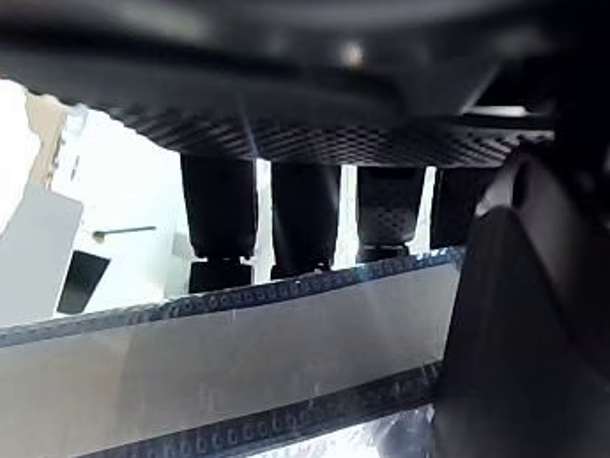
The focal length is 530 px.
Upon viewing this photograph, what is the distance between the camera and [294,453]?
7.0 centimetres

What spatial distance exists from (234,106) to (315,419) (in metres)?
0.042

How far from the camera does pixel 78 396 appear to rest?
0.075m

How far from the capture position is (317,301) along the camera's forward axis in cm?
8.8

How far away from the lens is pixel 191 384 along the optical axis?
76mm

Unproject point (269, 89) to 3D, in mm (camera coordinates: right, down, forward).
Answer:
(-3, -14, 55)

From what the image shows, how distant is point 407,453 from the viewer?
7.6 centimetres

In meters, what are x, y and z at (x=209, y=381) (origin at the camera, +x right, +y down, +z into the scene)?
(-0.014, 0.022, 0.076)

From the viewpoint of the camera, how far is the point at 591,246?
0.139 ft

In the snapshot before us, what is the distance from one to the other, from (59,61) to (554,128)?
5.0 centimetres

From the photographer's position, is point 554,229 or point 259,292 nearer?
point 554,229

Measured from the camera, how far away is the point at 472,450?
0.193 ft

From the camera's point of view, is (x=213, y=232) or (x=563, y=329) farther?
(x=213, y=232)

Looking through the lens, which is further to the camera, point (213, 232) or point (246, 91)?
point (213, 232)

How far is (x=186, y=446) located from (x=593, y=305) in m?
0.053

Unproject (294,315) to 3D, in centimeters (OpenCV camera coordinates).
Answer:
(-0.2, 1.4, 8.6)

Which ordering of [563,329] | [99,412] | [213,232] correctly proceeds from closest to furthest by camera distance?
1. [563,329]
2. [99,412]
3. [213,232]

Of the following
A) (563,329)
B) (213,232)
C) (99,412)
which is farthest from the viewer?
(213,232)

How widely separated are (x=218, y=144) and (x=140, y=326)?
30 millimetres

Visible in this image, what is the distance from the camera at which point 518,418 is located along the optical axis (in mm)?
51

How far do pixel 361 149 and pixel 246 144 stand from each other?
1.7 centimetres

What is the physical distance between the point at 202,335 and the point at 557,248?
0.055m

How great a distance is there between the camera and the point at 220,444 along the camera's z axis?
70mm
